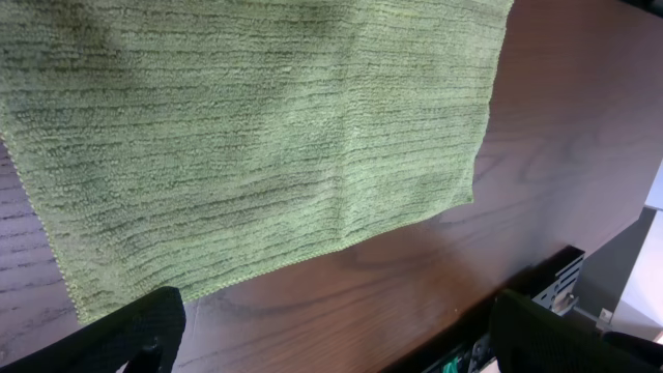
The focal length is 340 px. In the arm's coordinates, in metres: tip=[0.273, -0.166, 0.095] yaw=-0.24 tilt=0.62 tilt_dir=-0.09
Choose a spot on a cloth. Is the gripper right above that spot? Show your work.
Cloth: at (238, 133)
Where the gripper would land: (213, 189)
Gap right in the picture ≈ 0.016 m
Gap up in the picture ≈ 0.029 m
Picture right, in the arm's axes = (cos(yaw), sin(yaw)) = (cos(-0.24), sin(-0.24)) = (0.971, -0.238)
Picture up, in the arm's axes = (-sin(yaw), cos(yaw)) = (0.238, 0.971)
Move = gap right × picture right + gap up × picture up = 0.016 × (0.971, -0.238) + 0.029 × (0.238, 0.971) = (0.022, 0.024) m
Target = tip + move = (0.273, -0.166) + (0.022, 0.024) = (0.295, -0.142) m
Length of the move = √(0.022² + 0.024²) = 0.033 m
Lined up (within 0.02 m)? 0.033 ≥ 0.02, so no
